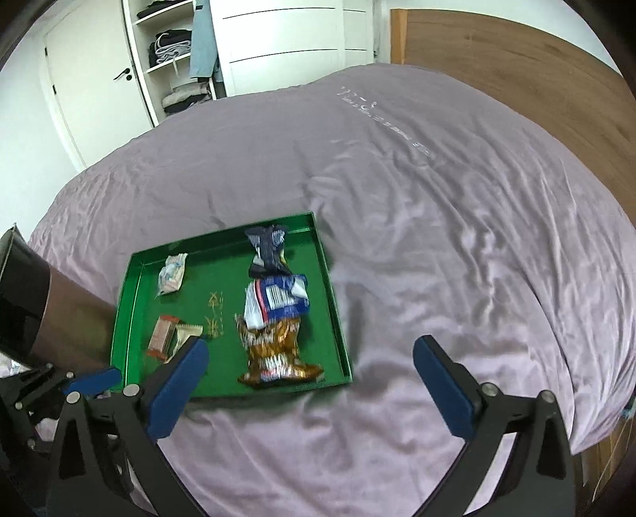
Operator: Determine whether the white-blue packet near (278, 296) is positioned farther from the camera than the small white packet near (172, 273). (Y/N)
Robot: N.
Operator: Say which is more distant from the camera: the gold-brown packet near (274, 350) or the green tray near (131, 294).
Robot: green tray
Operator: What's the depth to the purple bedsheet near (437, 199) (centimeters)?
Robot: 33.3
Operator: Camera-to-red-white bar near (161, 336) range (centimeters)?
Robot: 24.8
